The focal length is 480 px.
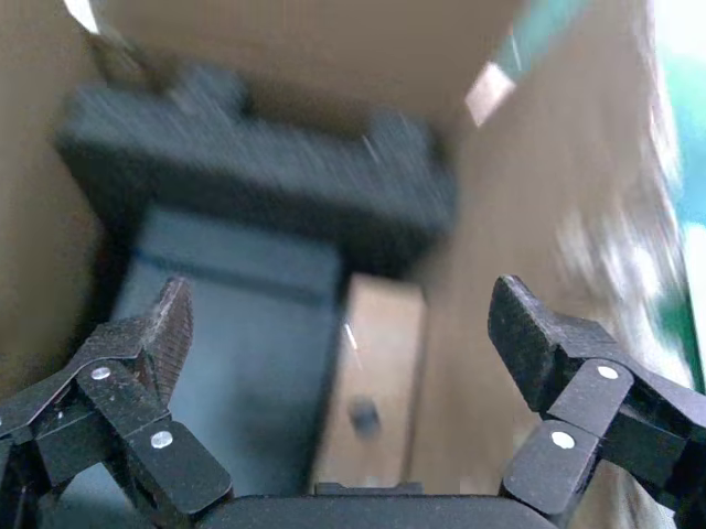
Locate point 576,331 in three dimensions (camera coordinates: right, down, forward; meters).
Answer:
(0.055, 0.017, 0.123)

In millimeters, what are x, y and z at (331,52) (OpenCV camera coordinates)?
(-16, -152, 344)

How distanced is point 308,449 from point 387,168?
0.239 m

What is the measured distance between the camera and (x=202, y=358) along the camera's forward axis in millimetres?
394

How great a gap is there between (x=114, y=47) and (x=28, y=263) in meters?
0.168

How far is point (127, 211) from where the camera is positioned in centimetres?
38.6

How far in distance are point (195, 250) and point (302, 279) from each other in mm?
92

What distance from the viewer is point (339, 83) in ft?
1.201

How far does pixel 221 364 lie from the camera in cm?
39.6

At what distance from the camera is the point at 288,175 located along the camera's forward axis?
339mm

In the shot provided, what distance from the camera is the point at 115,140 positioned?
0.323 metres

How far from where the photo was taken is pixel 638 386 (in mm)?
106

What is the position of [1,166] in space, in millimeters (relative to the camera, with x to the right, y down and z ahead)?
(-207, -58, 266)

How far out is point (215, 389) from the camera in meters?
0.392

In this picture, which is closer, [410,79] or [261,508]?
[261,508]

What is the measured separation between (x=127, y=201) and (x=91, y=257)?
0.066 metres

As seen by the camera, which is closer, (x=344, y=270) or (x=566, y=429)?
(x=566, y=429)

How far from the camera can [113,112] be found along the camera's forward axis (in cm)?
33.2

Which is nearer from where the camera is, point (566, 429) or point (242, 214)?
point (566, 429)

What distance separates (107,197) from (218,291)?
0.117m

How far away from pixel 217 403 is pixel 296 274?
0.126 meters
